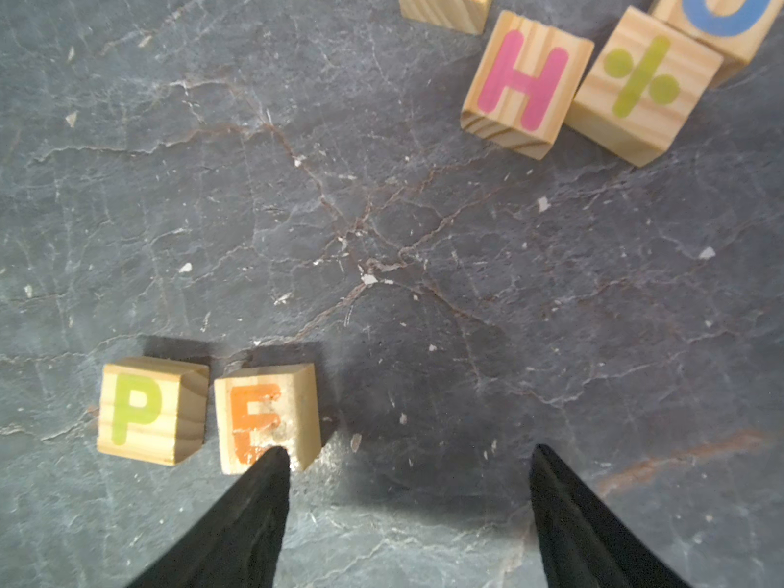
- For alignment with the cube @ (730, 25), would you move the gripper left or right?
= right
- how much distance between gripper fingers and the sign block @ (651, 72)
I need it in millimeters. Just the number.
= 129
- Which one, up or down in the camera frame, makes the tool point straight at the cube @ (730, 25)?
= up
- What's the approach-axis offset to the cube @ (730, 25) from the fingertips in millimeters? Just the number.
= 53
